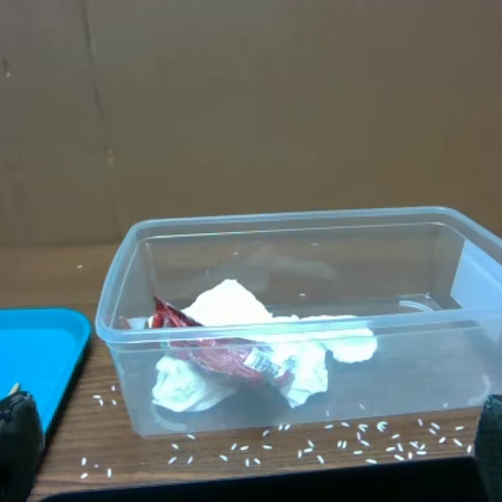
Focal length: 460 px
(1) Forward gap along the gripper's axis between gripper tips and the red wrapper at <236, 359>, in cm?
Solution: 16.8 cm.
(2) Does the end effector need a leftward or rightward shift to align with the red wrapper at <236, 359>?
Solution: Left.
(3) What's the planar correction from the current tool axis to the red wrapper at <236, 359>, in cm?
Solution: Left: 1.3 cm; down: 11.5 cm.
